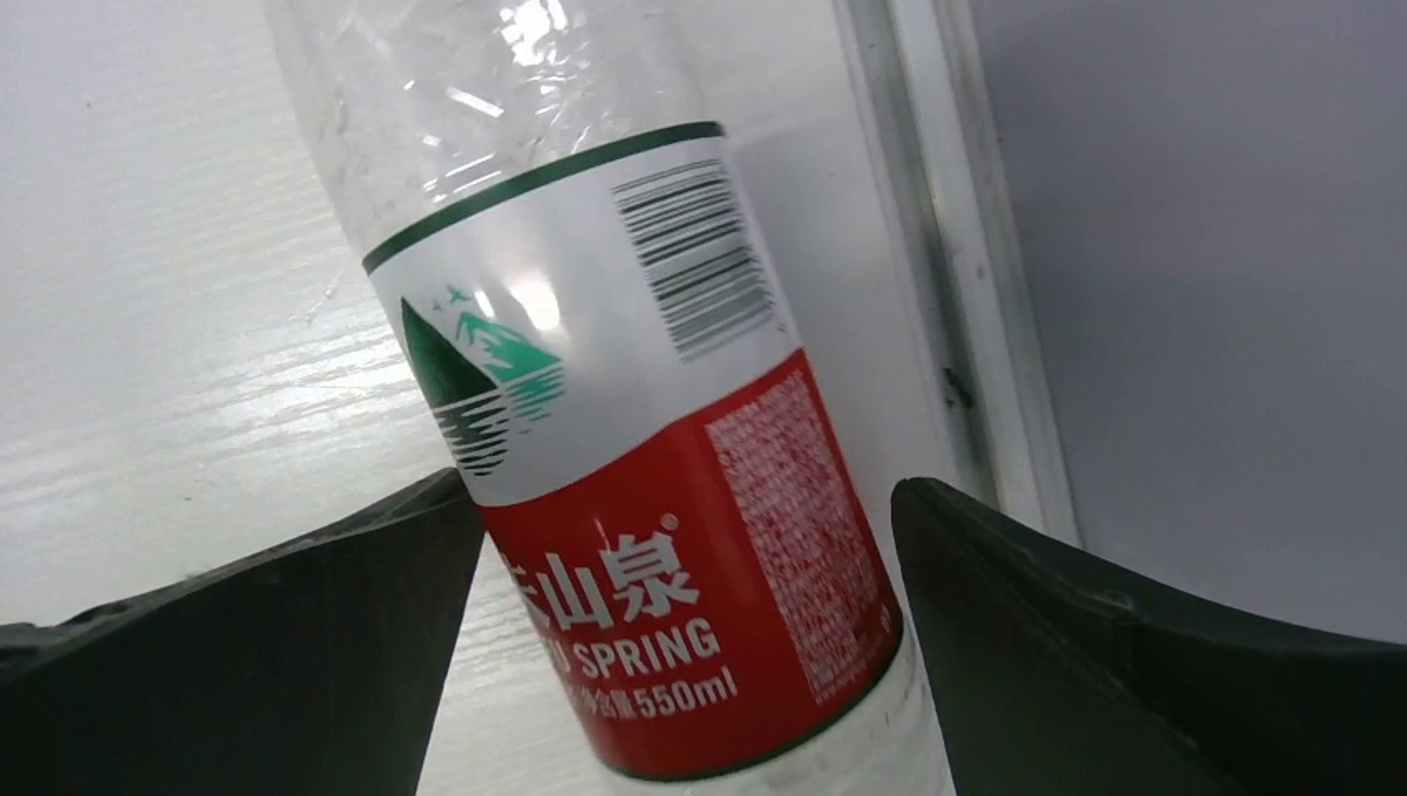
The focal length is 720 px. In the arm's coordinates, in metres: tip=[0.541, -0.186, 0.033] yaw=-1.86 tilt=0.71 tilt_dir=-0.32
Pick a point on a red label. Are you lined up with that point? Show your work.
Red label: at (696, 567)
Going straight down, the gripper lands at: (686, 482)
Offset right in the image ≈ 0.001 m
Offset up in the image ≈ 0.001 m
Image right, in the arm's axes = (cos(yaw), sin(yaw)) = (cos(-1.86), sin(-1.86)) = (-0.285, -0.958)
Image up, in the arm's axes = (-sin(yaw), cos(yaw)) = (0.958, -0.285)
Move = offset right · image right + offset up · image up = 0.001 · (-0.285, -0.958) + 0.001 · (0.958, -0.285) = (0.001, -0.001) m
Goal = tip + move = (0.541, -0.186) + (0.001, -0.001) = (0.542, -0.187) m
Length of the move = √(0.001² + (-0.001)²) = 0.001 m
Lined up (within 0.02 m)? 0.001 < 0.02, so yes
